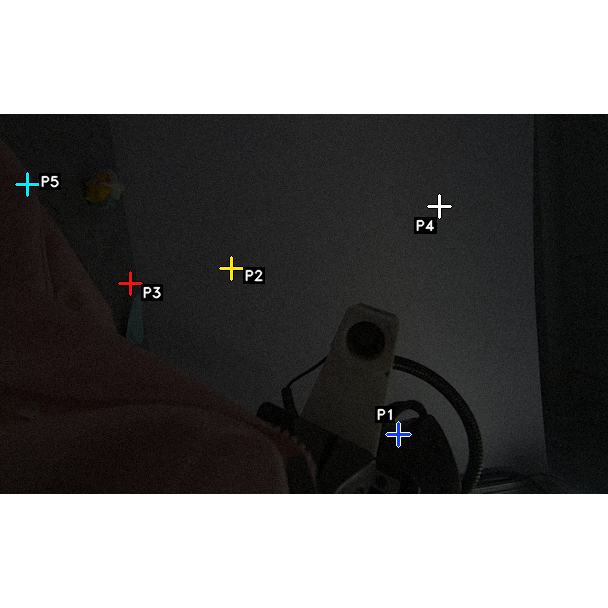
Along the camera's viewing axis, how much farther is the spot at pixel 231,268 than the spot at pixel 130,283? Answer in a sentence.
I'd say 0.115 m.
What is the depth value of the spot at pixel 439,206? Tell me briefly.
About 0.748 m from the camera.
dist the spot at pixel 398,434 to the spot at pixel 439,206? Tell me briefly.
About 0.625 m apart.
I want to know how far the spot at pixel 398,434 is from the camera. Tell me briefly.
Somewhere near 0.258 m.
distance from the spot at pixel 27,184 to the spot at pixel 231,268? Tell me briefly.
About 0.447 m, straight-line.
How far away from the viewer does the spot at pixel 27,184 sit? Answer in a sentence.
It's roughly 0.269 m from the lens.
